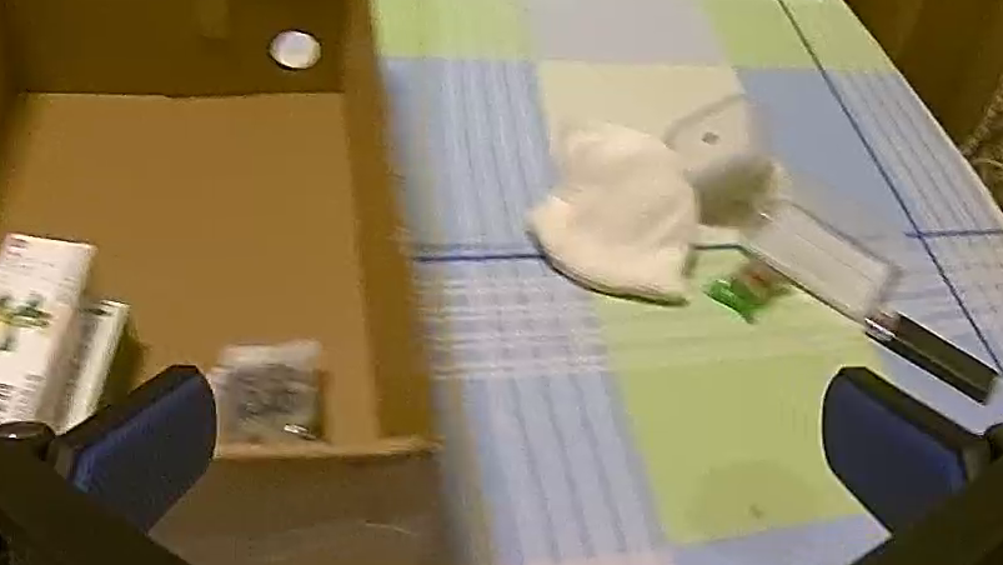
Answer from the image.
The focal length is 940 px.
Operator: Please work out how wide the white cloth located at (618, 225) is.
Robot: 7.9cm
